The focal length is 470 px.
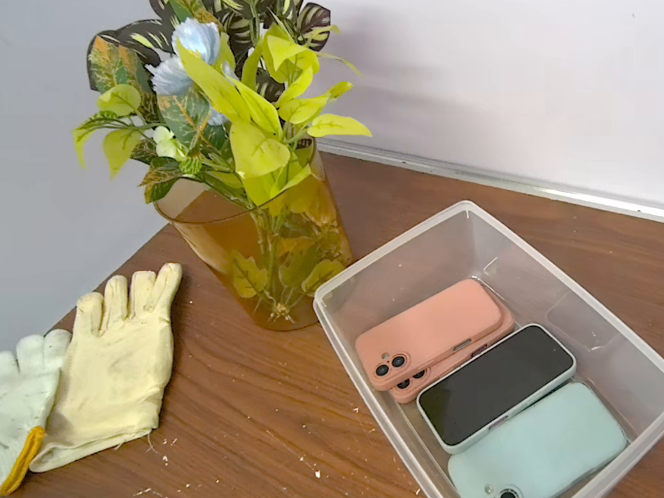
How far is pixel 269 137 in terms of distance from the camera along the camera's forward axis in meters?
0.422

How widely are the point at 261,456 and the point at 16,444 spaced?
0.299 meters

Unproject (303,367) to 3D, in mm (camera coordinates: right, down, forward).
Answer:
(-28, 128, 551)

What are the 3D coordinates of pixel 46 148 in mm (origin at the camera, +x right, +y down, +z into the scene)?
(-367, -118, 762)

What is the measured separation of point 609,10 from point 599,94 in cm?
8.0

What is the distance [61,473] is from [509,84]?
0.641m

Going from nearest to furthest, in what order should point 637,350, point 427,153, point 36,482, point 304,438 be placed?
1. point 637,350
2. point 304,438
3. point 36,482
4. point 427,153

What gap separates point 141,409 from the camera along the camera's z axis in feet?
1.875

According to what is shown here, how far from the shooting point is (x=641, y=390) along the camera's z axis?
1.105 feet

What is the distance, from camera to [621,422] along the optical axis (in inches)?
14.56

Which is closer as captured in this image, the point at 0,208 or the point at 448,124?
the point at 448,124

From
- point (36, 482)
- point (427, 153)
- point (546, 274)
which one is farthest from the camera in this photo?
point (427, 153)

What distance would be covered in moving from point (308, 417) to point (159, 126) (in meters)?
0.300

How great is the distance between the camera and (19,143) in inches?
29.04

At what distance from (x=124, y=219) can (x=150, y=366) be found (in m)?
0.311

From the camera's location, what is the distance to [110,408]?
23.45 inches

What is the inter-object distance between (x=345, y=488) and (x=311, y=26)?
0.417 metres

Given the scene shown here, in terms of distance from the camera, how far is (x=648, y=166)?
1.600 feet

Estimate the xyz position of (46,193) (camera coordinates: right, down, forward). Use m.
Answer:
(-0.374, -0.063, 0.769)

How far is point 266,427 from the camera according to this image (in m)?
0.510

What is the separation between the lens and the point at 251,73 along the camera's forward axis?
18.93 inches

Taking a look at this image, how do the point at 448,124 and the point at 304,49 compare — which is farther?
the point at 448,124
